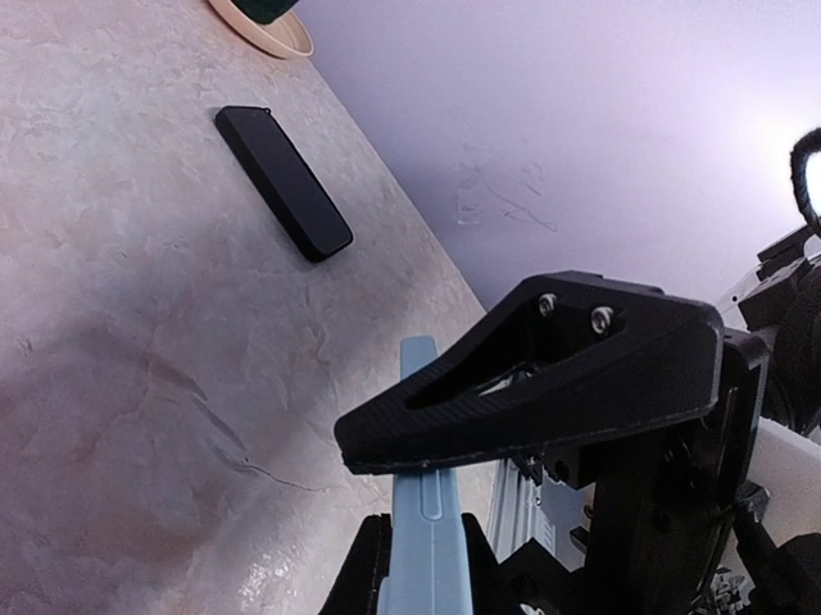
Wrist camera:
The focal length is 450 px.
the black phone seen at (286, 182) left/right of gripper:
left
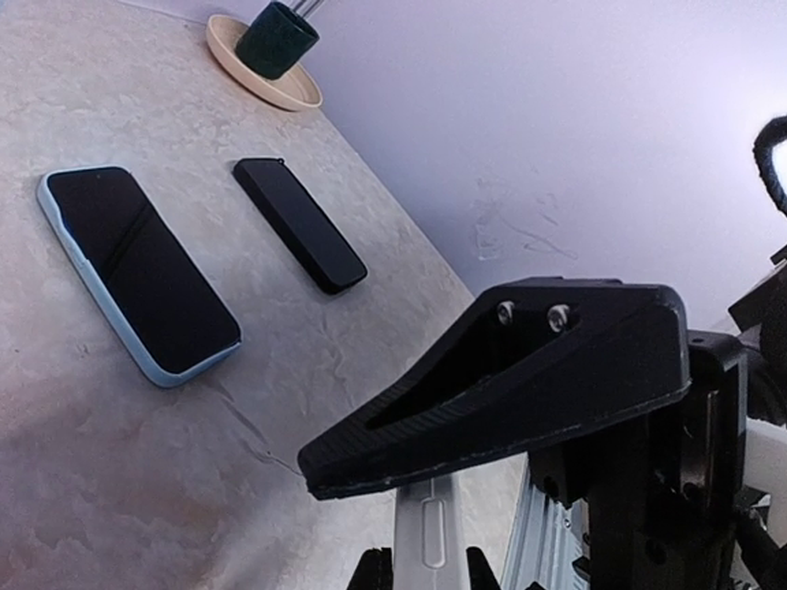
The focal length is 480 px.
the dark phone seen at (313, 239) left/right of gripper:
left
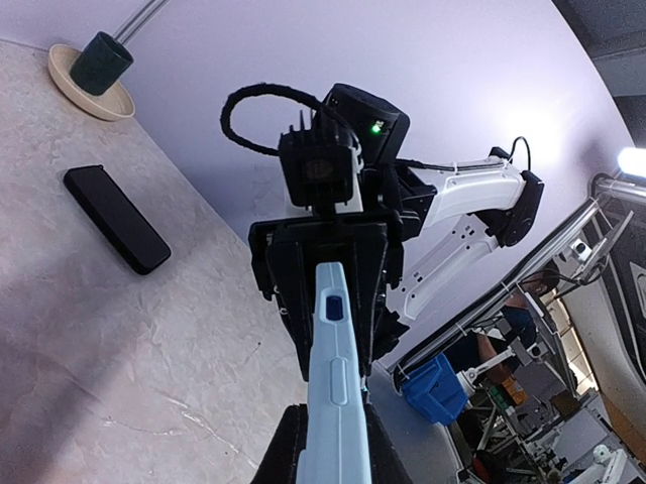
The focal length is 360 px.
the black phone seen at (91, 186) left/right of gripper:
left
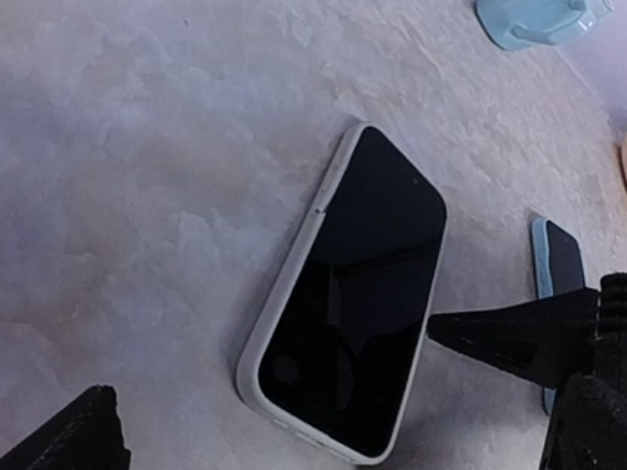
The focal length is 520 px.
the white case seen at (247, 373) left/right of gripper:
left
